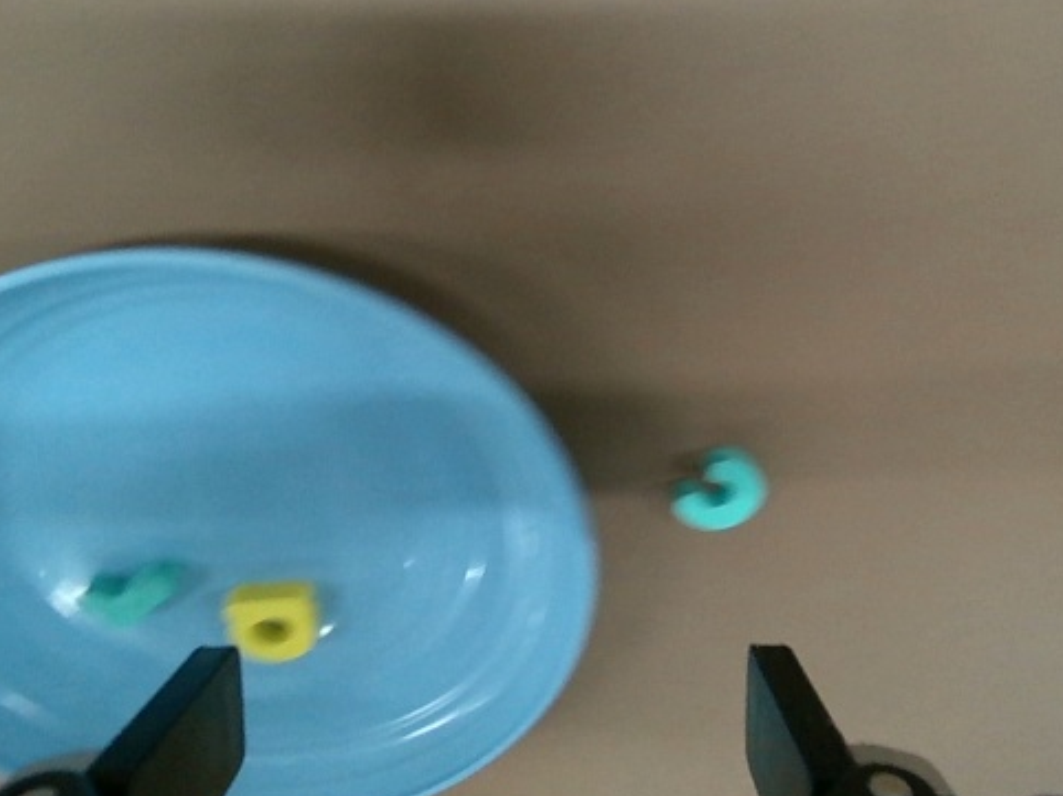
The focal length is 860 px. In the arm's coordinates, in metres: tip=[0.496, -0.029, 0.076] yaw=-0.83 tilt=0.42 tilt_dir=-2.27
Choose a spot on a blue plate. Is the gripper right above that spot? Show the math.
Blue plate: at (243, 417)
Where the gripper would land: (494, 446)
Error right in the image: about -0.066 m
Error up in the image: about 0.008 m
Image right, in the arm's axes = (cos(yaw), sin(yaw)) = (cos(-0.83), sin(-0.83)) = (0.675, -0.738)
Image up, in the arm's axes = (-sin(yaw), cos(yaw)) = (0.738, 0.675)
Move = error right * image right + error up * image up = -0.066 * (0.675, -0.738) + 0.008 * (0.738, 0.675) = (-0.039, 0.054) m
Goal = tip + move = (0.496, -0.029) + (-0.039, 0.054) = (0.457, 0.025) m
Distance to move = sqrt((-0.039)^2 + 0.054^2) = 0.067 m
Lined up (within 0.02 m)? 0.067 >= 0.02, so no
